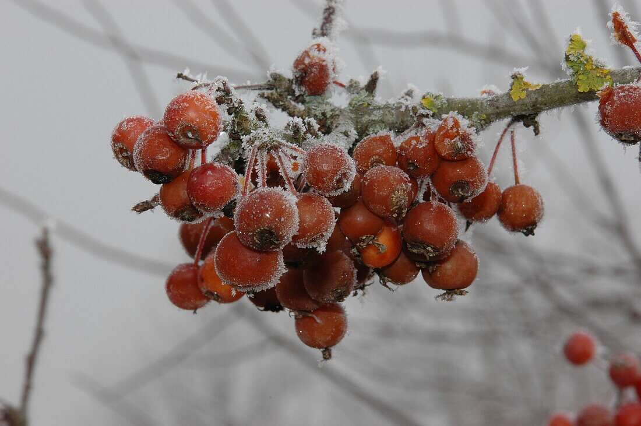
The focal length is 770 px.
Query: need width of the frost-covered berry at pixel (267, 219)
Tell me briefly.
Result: Roughly 0.013 m.
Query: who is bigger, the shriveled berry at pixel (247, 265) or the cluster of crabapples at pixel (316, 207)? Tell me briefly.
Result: The cluster of crabapples, by longest dimension.
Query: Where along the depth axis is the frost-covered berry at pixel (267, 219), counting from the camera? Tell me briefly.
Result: Approximately 0.148 m.
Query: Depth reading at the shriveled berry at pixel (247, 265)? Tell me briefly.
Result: 0.156 m, roughly.
